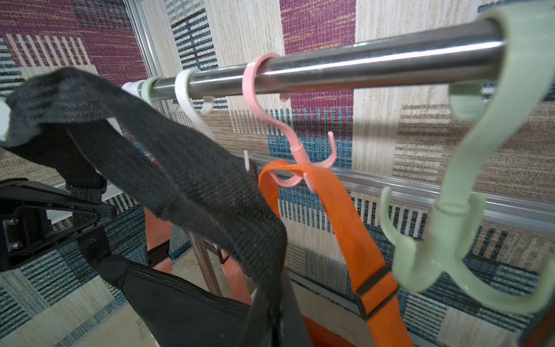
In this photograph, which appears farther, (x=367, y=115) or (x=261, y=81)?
(x=367, y=115)

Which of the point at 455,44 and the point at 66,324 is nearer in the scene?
the point at 455,44

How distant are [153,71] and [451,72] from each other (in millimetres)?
786

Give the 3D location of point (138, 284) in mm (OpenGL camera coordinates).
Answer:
(-162, -126, -233)

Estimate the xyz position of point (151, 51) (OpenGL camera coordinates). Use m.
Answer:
(-0.392, 0.358, -0.622)

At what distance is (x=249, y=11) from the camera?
390mm

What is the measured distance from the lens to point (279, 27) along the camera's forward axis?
37.1 centimetres

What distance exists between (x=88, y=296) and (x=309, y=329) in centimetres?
69.5

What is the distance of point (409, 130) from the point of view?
0.33m

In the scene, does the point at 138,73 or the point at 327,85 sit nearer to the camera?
the point at 327,85

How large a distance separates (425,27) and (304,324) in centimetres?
36.8

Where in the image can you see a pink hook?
(301, 159)

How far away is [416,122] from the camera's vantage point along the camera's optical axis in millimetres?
318

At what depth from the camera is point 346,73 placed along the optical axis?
0.11m

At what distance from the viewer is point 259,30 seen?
0.40 metres

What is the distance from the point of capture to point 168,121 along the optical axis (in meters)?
0.07

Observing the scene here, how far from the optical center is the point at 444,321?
433 mm

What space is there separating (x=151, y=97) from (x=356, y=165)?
370 millimetres
